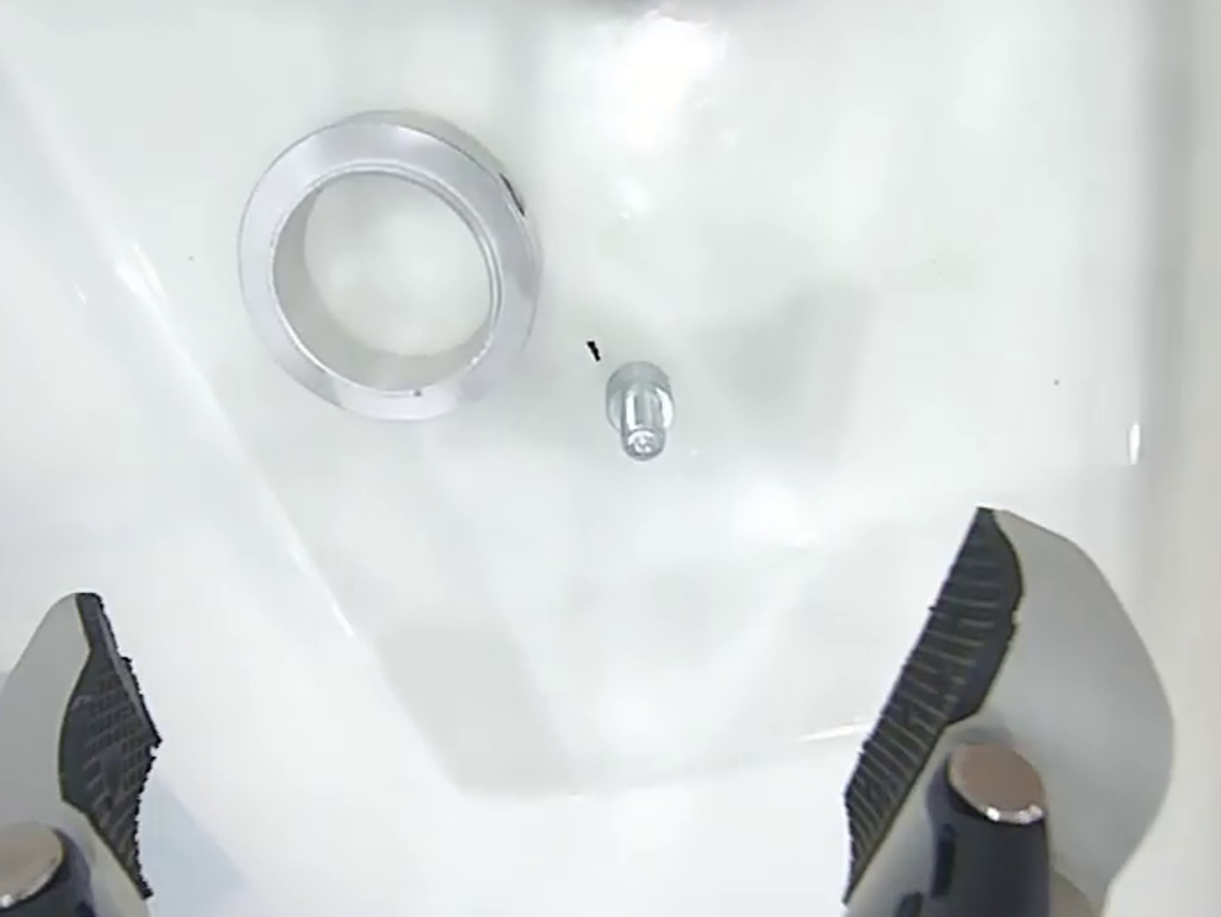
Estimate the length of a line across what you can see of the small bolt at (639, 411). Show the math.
Actual size ≈ 1.8 cm
Opposite edges: (639, 362), (639, 460)
Size in the image = 460 - 362 = 98 px
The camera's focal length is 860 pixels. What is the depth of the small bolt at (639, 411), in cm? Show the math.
Distance from the camera = focal length * actual size / size in the image = 860 * 1.8 / 98 = 15.8 cm
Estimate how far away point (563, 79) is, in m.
0.133
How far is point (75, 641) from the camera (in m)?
0.106
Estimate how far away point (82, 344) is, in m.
0.166
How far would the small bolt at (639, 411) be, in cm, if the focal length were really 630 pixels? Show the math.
Distance from the camera = focal length * actual size / size in the image = 630 * 1.8 / 98 = 11.6 cm
